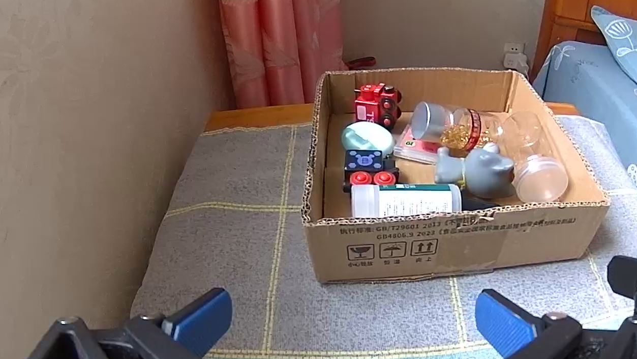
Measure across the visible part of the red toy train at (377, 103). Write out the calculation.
Physical span ≈ 5.6 cm
Opposite edges: (355, 96), (401, 111)
Span in pixels = sqrt((401 - 355)^2 + (111 - 96)^2) = 48 px
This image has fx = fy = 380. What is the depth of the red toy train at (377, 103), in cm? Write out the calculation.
Depth = focal length * physical span / span in pixels = 380 * 5.6 / 48 = 44.3 cm
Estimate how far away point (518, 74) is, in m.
0.436
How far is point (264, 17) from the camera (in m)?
0.537
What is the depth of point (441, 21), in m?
1.194
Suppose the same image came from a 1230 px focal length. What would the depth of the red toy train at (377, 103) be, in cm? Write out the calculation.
Depth = focal length * physical span / span in pixels = 1230 * 5.6 / 48 = 143.5 cm
